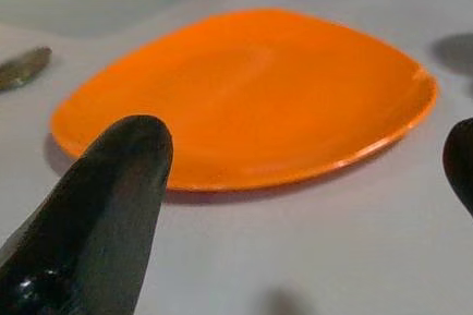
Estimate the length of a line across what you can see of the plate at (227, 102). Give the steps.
True size ≈ 22.1 cm
Endpoints: (50, 124), (432, 77)
Apparent size = √((432 - 50)² + (124 - 77)²) = 385 px
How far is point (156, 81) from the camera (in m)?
0.309
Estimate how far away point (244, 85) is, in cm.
29.4
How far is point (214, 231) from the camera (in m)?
0.188
